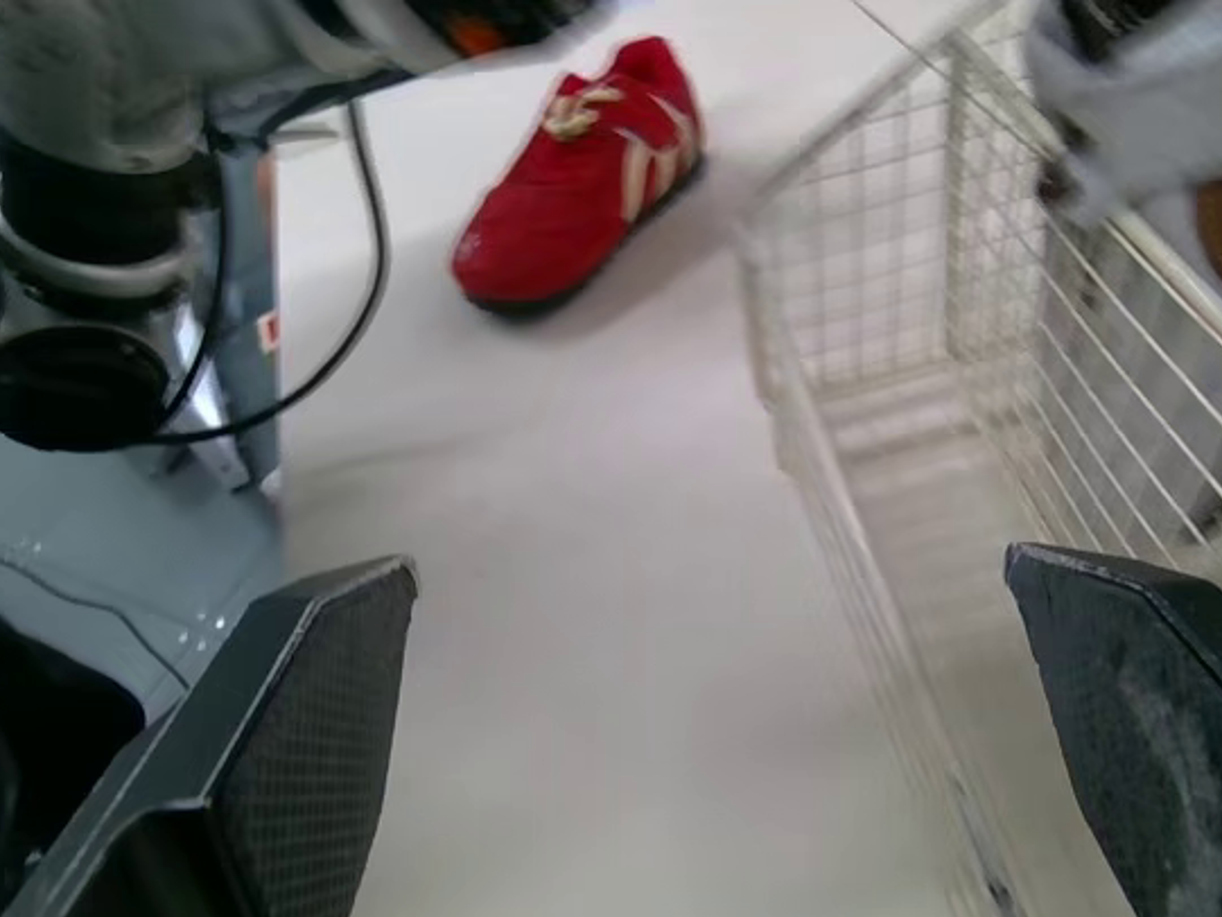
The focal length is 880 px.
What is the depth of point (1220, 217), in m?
0.17
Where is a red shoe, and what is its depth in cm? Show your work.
Pixel: (586, 163)
Opposite edges: (463, 290), (683, 70)
Size in the image = √((683 − 463)² + (290 − 70)²) = 311 px
Physical size ≈ 15.5 cm
Distance = focal length × physical size / size in the image = 880 × 15.5 / 311 = 43.9 cm
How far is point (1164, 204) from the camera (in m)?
0.17
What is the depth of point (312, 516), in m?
0.37
